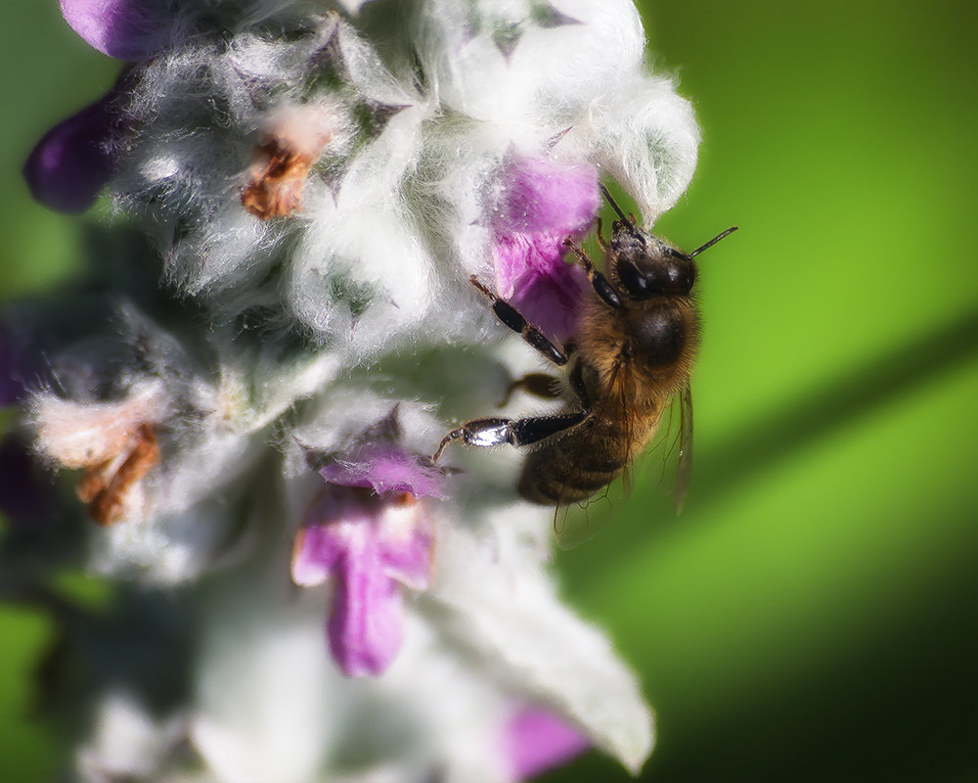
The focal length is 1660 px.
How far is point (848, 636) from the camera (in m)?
0.09
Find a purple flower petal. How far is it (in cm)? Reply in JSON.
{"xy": [365, 569], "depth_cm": 6.7}
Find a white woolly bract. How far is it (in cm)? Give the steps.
Position in the image: (535, 632)
Edge pixels: (445, 527), (644, 759)
Apparent span = √((644 - 445)² + (759 - 527)²) = 306 px
Physical span ≈ 1.3 cm
Depth = focal length · physical span / apparent span = 1660 · 1.3 / 306 = 7.1 cm
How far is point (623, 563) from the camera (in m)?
0.09
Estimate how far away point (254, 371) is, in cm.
6.5
